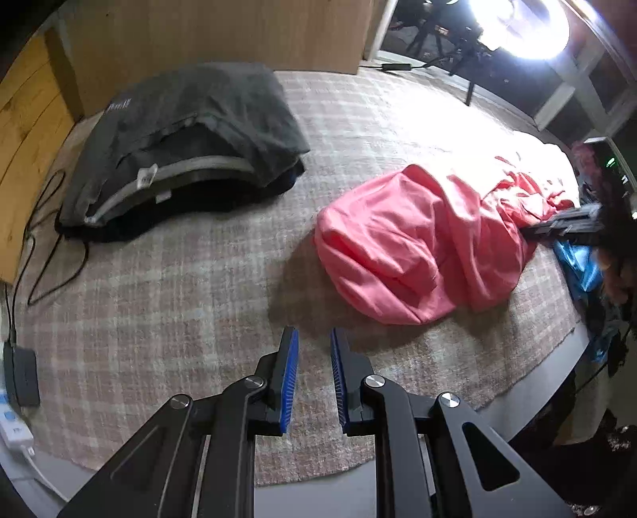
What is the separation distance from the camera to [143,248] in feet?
0.614

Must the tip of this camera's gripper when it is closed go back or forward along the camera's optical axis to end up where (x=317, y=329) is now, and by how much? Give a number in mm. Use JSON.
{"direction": "forward", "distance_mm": 58}

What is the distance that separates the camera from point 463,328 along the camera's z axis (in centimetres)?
20.6

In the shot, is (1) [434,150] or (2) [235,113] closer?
(2) [235,113]

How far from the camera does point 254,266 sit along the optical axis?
0.652ft

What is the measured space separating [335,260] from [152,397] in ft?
0.613

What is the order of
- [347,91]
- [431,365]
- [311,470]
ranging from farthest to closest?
1. [347,91]
2. [431,365]
3. [311,470]

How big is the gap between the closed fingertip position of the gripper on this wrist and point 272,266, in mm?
87

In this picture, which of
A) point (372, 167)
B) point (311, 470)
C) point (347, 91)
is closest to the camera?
point (311, 470)

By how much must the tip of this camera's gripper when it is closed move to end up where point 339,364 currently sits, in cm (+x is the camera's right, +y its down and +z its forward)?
(0.9, 0.2, -4.1)

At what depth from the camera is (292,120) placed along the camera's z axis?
20.4 centimetres

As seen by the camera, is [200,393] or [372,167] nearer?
[200,393]

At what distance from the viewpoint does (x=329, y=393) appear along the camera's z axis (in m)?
0.172

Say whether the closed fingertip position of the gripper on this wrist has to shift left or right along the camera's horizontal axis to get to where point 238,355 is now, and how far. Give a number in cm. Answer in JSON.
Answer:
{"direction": "left", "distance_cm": 5.8}

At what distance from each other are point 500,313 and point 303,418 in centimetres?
23.8

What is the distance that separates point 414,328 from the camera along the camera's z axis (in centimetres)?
20.0

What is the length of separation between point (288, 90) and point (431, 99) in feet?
0.991

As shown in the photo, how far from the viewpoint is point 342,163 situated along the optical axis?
255mm

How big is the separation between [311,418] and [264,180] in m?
0.196

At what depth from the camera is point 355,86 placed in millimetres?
336

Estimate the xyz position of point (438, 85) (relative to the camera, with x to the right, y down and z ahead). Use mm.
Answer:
(306, -457, 424)

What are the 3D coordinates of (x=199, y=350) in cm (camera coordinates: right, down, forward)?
(-9.0, 6.4, 16.8)

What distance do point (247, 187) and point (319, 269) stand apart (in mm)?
99

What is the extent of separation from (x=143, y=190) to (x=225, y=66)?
0.204 m

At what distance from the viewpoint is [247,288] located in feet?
0.628

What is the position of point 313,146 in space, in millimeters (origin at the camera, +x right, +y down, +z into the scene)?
(-2, -141, 259)
